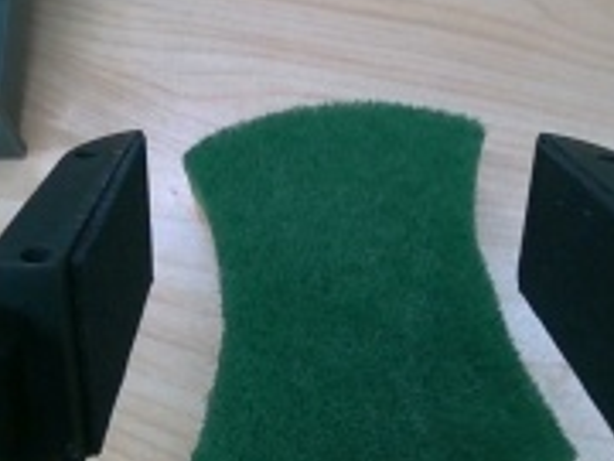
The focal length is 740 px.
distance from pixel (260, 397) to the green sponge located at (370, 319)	28 millimeters.
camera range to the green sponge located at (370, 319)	161 millimeters.
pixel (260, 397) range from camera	157 millimeters.
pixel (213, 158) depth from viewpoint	184 millimeters.
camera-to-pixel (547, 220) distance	105 millimeters.
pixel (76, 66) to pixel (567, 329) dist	187 millimeters.
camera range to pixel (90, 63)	236 millimeters.
